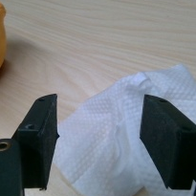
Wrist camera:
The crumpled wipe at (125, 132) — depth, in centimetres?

14.7

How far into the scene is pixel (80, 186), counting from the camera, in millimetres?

147

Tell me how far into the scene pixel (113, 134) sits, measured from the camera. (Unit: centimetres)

16.6

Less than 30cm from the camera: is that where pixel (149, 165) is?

Yes

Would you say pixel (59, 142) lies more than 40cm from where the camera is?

No

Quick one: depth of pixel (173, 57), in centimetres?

21.1

